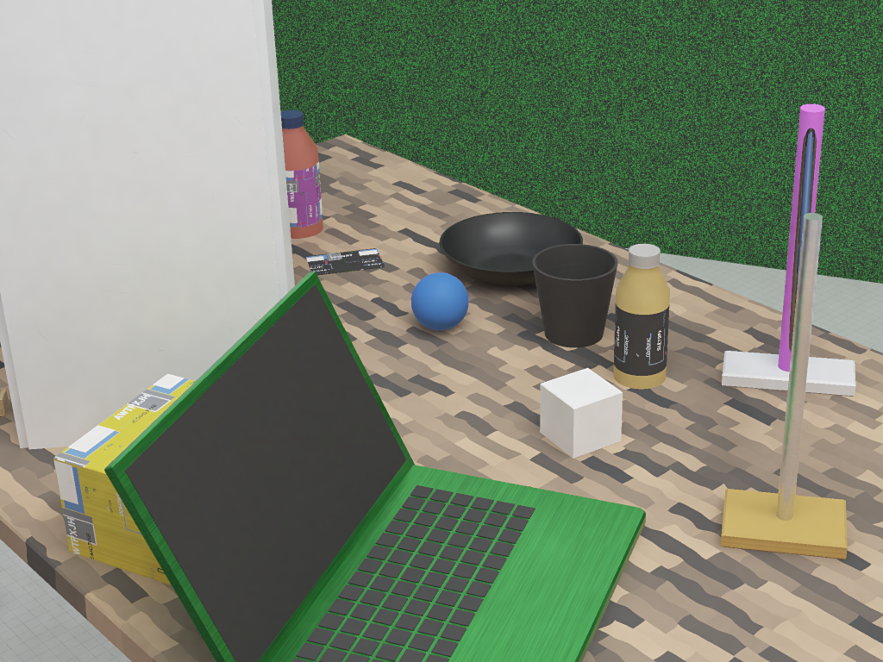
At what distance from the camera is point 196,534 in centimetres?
111.0

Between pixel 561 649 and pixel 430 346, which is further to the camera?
pixel 430 346

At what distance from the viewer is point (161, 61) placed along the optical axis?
4.204ft

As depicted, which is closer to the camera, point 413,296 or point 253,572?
point 253,572

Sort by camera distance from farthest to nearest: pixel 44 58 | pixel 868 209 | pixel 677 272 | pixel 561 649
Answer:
pixel 868 209 > pixel 677 272 > pixel 44 58 > pixel 561 649

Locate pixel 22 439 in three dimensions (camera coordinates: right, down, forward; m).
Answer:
(-0.398, 0.103, 1.442)

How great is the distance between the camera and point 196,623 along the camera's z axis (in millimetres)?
1097

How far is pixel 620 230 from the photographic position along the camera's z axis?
3925 mm

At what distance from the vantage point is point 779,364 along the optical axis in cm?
151.0

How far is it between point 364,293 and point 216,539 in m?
0.627

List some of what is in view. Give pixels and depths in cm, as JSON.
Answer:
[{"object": "laptop", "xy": [352, 519], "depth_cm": 127.9}, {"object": "card", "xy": [345, 261], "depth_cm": 179.3}]

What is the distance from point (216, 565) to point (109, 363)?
1.156ft

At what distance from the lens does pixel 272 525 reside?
3.897 ft

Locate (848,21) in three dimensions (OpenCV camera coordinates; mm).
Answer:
(931, -707, 3467)

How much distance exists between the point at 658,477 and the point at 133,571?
0.471 m

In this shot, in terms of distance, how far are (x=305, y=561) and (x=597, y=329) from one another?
0.500 m

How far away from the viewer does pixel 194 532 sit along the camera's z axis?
43.68 inches

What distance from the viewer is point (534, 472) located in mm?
1385
